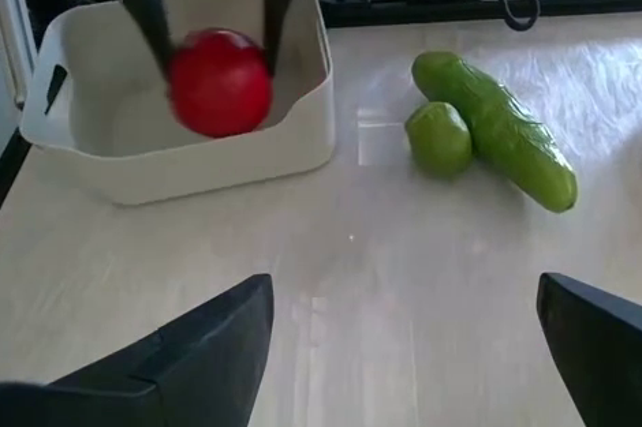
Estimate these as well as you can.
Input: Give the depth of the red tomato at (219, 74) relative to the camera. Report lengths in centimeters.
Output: Somewhere near 26.7 cm.
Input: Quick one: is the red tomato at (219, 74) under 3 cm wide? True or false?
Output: False
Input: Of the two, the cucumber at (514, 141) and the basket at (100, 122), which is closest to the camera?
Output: I'd say the cucumber.
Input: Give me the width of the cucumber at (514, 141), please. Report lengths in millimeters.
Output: 43 mm or so.
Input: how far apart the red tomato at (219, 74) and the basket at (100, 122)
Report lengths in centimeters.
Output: Roughly 17.1 cm.
